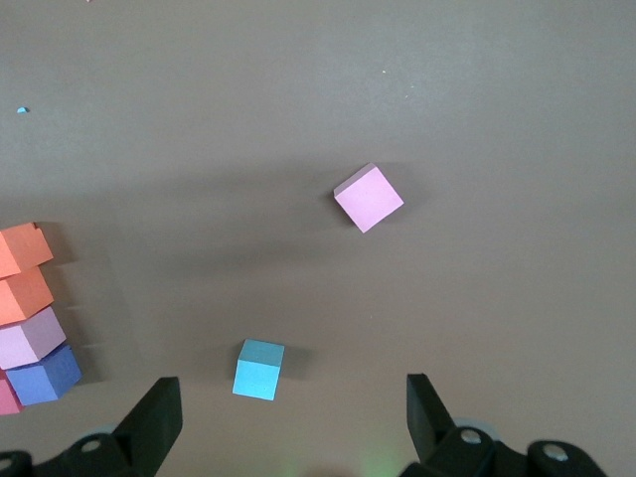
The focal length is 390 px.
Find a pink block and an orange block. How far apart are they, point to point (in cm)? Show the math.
Pink block: pixel (27, 340), depth ≈ 53.5 cm
Orange block: pixel (25, 248), depth ≈ 53.1 cm
Offset across the image ≈ 12.9 cm
Depth offset = 53.5 - 53.1 = 0.4 cm
Straight-line distance = √(offset across the image² + depth offset²) = √(12.9² + 0.4²) = 12.9 cm
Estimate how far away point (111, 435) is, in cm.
10.8
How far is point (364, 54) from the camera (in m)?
0.481
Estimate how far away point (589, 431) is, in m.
0.632
